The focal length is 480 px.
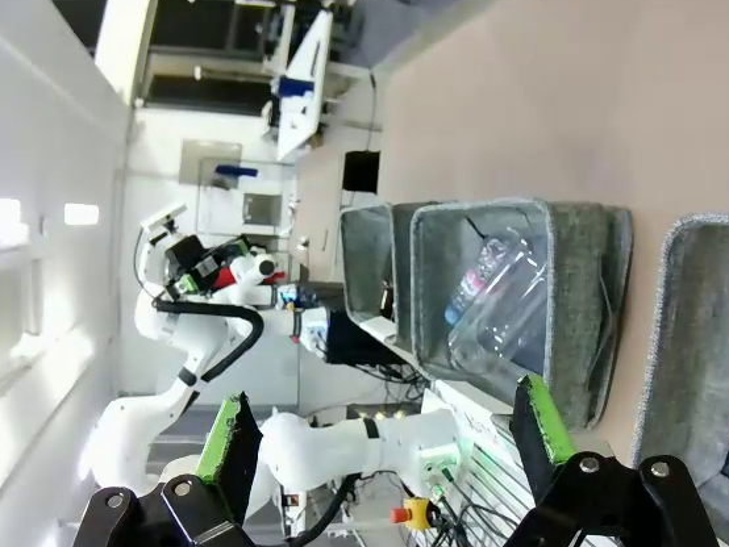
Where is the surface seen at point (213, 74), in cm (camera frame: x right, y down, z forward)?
(-159.2, -211.2, 460.2)

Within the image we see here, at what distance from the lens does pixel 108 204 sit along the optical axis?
4.648 metres

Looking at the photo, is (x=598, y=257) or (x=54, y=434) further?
(x=54, y=434)

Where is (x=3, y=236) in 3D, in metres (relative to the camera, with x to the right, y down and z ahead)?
(-2.149, -0.236, 2.272)

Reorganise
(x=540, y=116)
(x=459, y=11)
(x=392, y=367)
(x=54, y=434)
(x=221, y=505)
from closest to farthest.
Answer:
(x=221, y=505)
(x=540, y=116)
(x=392, y=367)
(x=459, y=11)
(x=54, y=434)

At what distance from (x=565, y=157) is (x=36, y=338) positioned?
11.220 feet

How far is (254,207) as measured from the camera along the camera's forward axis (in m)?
5.391

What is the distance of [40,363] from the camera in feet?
9.099

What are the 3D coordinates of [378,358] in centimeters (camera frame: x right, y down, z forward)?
(5.8, 35.8, 200.4)

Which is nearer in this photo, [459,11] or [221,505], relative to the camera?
[221,505]

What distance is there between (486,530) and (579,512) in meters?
0.861

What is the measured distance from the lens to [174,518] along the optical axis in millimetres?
89

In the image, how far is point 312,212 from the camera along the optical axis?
2.290 meters

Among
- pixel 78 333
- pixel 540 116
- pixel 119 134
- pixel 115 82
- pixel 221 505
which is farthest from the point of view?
pixel 119 134

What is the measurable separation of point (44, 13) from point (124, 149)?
7.900ft

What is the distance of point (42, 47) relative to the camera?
2.574 metres

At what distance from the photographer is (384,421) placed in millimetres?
939

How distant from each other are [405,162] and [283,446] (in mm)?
598

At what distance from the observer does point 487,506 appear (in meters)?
0.809

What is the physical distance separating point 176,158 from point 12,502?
12.982ft

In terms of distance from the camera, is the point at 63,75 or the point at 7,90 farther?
the point at 63,75

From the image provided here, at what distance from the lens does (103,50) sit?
389.1 centimetres

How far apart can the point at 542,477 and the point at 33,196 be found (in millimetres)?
3578
